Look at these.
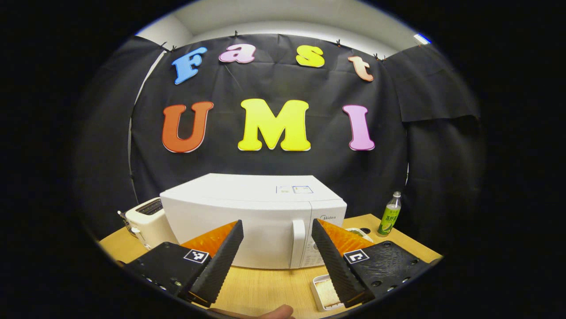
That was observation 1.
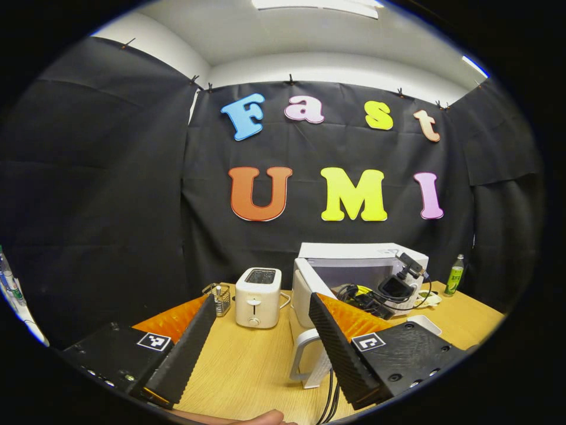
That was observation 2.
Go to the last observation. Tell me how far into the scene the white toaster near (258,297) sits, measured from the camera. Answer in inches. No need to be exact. about 17 inches
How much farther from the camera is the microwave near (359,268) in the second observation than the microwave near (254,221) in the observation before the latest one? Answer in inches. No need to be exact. 10 inches
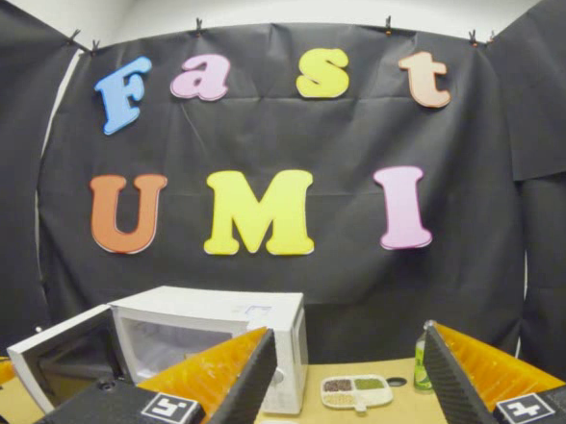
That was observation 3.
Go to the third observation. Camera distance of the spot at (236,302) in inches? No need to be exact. about 28 inches
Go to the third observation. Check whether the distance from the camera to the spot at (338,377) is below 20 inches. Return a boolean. false
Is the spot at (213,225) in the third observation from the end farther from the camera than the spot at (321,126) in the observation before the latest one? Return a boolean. false
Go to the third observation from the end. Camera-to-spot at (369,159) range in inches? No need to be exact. about 27 inches
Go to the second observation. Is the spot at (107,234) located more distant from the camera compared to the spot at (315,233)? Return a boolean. false
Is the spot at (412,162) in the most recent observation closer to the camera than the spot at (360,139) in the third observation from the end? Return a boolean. false
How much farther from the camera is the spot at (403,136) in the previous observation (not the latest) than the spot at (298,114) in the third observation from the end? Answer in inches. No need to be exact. 9 inches
